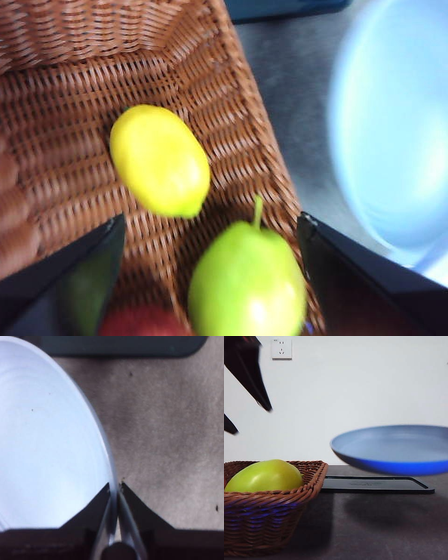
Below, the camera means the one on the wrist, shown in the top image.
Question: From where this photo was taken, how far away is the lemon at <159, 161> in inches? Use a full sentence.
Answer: The z-distance from the camera to the lemon at <159, 161> is 8.1 in.

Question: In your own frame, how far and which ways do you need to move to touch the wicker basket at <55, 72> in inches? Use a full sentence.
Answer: The end effector reaches the wicker basket at <55, 72> with its fingertips after moving 4.2 in left, 1.7 in up and 5.0 in forward.

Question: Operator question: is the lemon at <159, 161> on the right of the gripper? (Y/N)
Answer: N

